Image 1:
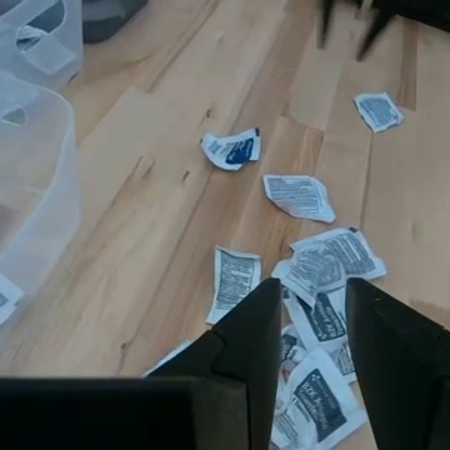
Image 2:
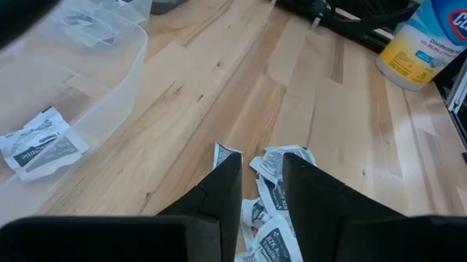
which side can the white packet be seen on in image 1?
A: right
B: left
A
